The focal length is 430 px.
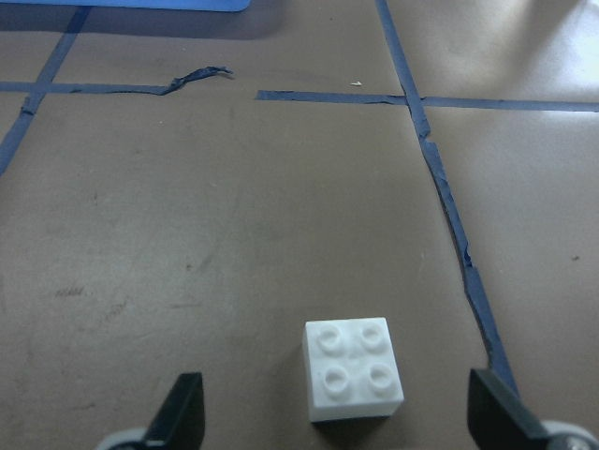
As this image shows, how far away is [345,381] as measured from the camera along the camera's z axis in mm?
147

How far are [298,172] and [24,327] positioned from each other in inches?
5.83

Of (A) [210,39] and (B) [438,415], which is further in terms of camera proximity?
(A) [210,39]

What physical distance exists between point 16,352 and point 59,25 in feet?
0.838

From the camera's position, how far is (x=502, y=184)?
0.250 m

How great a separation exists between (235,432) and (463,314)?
4.33 inches

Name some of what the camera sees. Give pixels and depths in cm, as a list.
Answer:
- block [354,370]: 15.2 cm

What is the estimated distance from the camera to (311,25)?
34.7 cm

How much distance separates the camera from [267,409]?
0.164 m

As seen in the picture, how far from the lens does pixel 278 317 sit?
0.188 meters

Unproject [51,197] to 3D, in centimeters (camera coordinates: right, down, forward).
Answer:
(-12.9, -1.3, 22.0)

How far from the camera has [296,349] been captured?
0.180m

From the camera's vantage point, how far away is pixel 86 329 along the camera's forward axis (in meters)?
0.178

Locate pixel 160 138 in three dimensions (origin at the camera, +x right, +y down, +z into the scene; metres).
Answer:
(-0.084, -0.049, 0.253)

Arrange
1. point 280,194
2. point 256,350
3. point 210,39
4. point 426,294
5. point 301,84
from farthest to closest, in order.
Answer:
point 210,39 → point 301,84 → point 280,194 → point 426,294 → point 256,350

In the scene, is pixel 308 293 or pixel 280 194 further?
pixel 280 194

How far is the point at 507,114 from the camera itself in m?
0.292

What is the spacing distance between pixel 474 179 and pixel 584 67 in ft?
0.585
